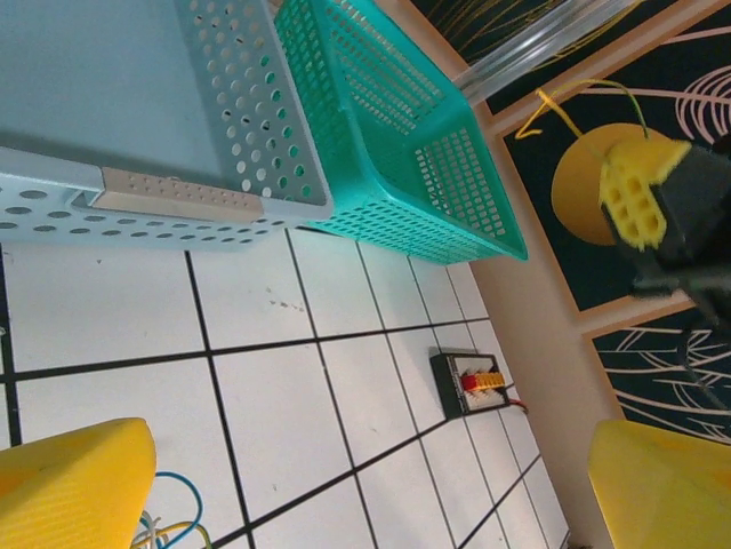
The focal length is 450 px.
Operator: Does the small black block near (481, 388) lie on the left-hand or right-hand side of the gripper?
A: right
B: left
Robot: A: right
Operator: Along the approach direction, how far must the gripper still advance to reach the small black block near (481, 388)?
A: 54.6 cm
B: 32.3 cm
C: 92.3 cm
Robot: B: 32.3 cm
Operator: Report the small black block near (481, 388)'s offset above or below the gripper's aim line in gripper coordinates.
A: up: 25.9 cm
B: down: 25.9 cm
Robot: B: down: 25.9 cm
